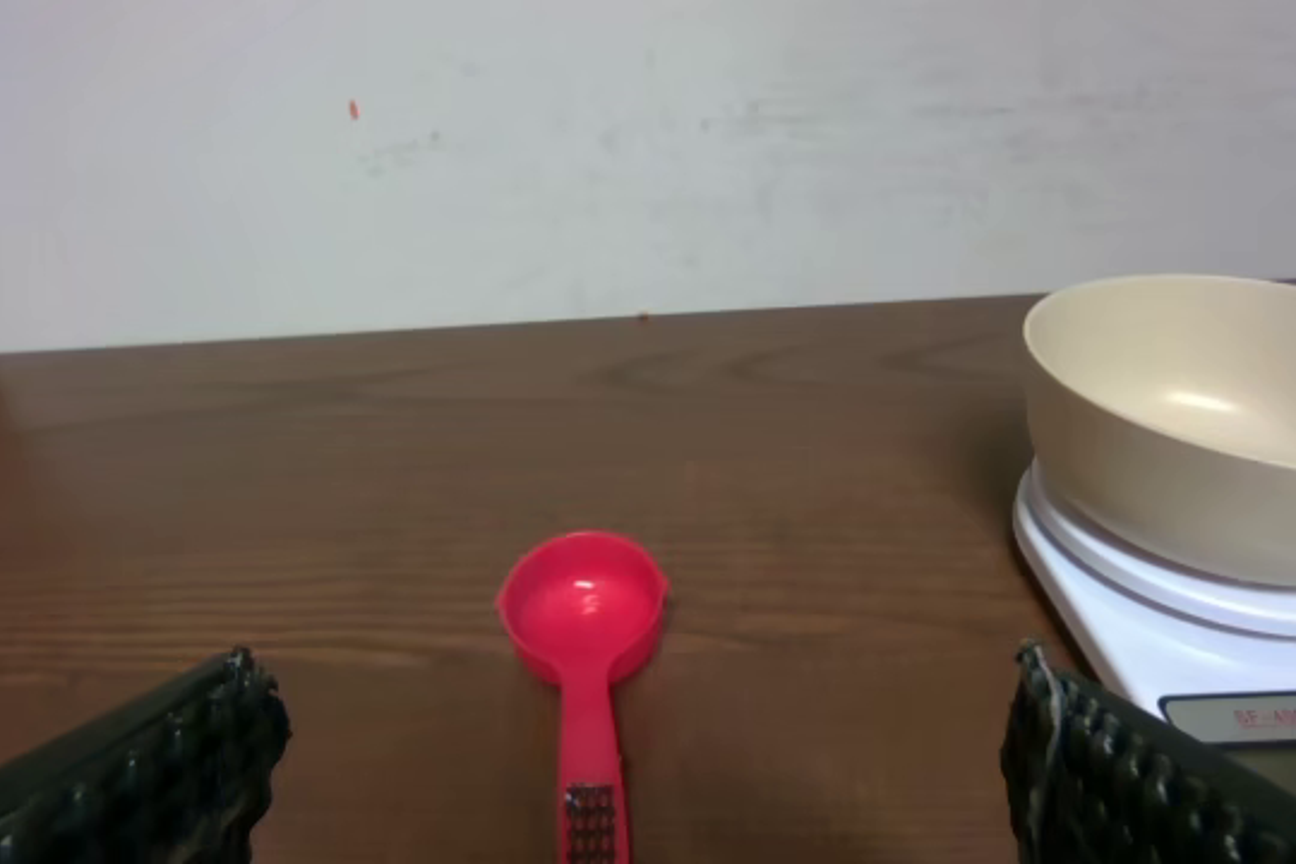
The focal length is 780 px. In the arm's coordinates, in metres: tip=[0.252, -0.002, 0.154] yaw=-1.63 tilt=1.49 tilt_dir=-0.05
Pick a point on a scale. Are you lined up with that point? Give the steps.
Scale: pixel (1270, 668)
Going straight down, the gripper lands: below the picture
Offset right in the picture ≈ 0.206 m
Offset up in the picture ≈ 0.125 m
Picture right, in the arm's axes = (cos(yaw), sin(yaw)) = (cos(-1.63), sin(-1.63)) = (-0.059, -0.998)
Picture up, in the arm's axes = (-sin(yaw), cos(yaw)) = (0.998, -0.059)
Move = offset right × picture right + offset up × picture up = 0.206 × (-0.059, -0.998) + 0.125 × (0.998, -0.059) = (0.113, -0.213) m
Goal = tip + move = (0.252, -0.002) + (0.113, -0.213) = (0.365, -0.215) m
Length of the move = √(0.113² + (-0.213)²) = 0.241 m
Lined up (within 0.02 m)? 0.241 ≥ 0.02, so no
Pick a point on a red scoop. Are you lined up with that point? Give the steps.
Red scoop: pixel (582, 598)
Going straight down, the gripper lands: below the picture
Offset right in the picture ≈ -0.039 m
Offset up in the picture ≈ 0.186 m
Picture right, in the arm's axes = (cos(yaw), sin(yaw)) = (cos(-1.63), sin(-1.63)) = (-0.059, -0.998)
Picture up, in the arm's axes = (-sin(yaw), cos(yaw)) = (0.998, -0.059)
Move = offset right × picture right + offset up × picture up = -0.039 × (-0.059, -0.998) + 0.186 × (0.998, -0.059) = (0.188, 0.028) m
Goal = tip + move = (0.252, -0.002) + (0.188, 0.028) = (0.440, 0.026) m
Length of the move = √(0.188² + 0.028²) = 0.190 m
Lined up (within 0.02 m)? 0.190 ≥ 0.02, so no
